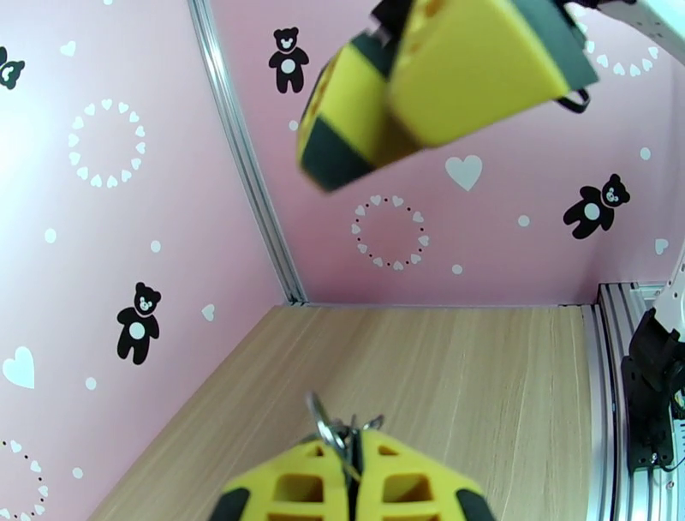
### Next: the spot at <100, 158> or the spot at <522, 414>, which is closer to the camera?
The spot at <522, 414>

### How much further from the camera does the spot at <261, 326> appear to be than the spot at <112, 345>?
310 millimetres

### Based on this photo, what's the distance between the spot at <100, 158> and the spot at <520, 213>?
779 millimetres

### So how far away from us is the spot at <447, 100> in this picture?
61 millimetres

### So is the spot at <89, 89> further from the camera than 340 millimetres, would you say?
Yes

